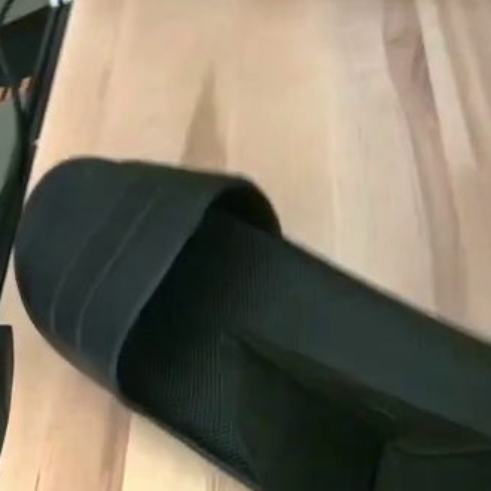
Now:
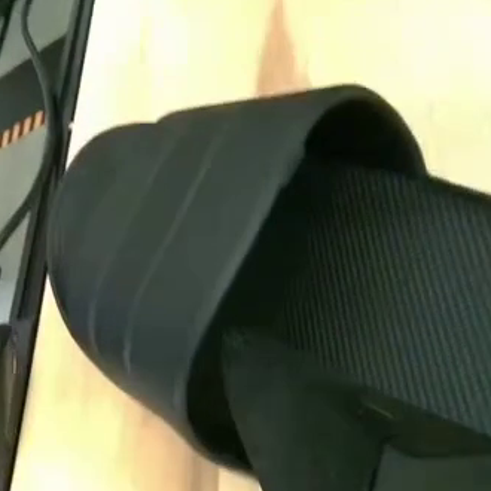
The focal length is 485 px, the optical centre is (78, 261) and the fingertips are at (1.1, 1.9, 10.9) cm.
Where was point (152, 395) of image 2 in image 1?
[92, 366]
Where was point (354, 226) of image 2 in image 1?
[236, 263]
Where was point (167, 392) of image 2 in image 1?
[104, 365]
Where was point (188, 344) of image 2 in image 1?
[119, 335]
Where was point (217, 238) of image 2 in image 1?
[149, 264]
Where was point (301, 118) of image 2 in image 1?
[208, 194]
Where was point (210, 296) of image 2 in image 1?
[135, 307]
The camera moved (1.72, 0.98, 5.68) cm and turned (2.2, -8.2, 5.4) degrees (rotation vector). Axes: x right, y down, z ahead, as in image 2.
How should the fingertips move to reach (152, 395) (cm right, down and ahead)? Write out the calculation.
Match in image 1: (92, 366)
Lens distortion: small
Without the rotation = (92, 366) rotated by (-2.2, 8.2, -5.4) degrees = (174, 382)
Shift in x = 174 - 152 = 22 px
Pixels from centre = 174 - 78 = 96 px
Depth = (focal length * move right - pixels from centre * move ahead) / shift = (485 * 1.72 - 96 * 5.68) / 22 = (834.2 - 545.28) / 22 = 288.92 / 22 = 13.1 cm
Right of the camera = (x - centre x) * depth / focal length = (152 - 78) * 13.1 / 485 = 2.0 cm
Down from the camera = (y - centre y) * depth / focal length = (395 - 261) * 13.1 / 485 = 3.6 cm
Offset = (right, down, depth) - fingertips = (2.0, 3.6, 13.1) - (1.1, 1.9, 10.9) = (0.9, 1.7, 2.2) cm
Would closing now pinch that exact spot? no
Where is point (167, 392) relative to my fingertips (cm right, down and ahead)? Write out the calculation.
Match in image 1: (104, 365)
Lens distortion: small
Without the rotation = (104, 365) rotated by (-2.2, 8.2, -5.4) degrees = (186, 381)
Shift in x = 186 - 167 = 19 px
Pixels from centre = 186 - 78 = 108 px
Depth = (focal length * move right - pixels from centre * move ahead) / shift = (485 * 1.72 - 108 * 5.68) / 19 = (834.2 - 613.44) / 19 = 220.76 / 19 = 11.6 cm
Right of the camera = (x - centre x) * depth / focal length = (167 - 78) * 11.6 / 485 = 2.1 cm
Down from the camera = (y - centre y) * depth / focal length = (392 - 261) * 11.6 / 485 = 3.1 cm
Offset = (right, down, depth) - fingertips = (2.1, 3.1, 11.6) - (1.1, 1.9, 10.9) = (1.0, 1.2, 0.7) cm
Would closing now pinch that exact spot? maybe
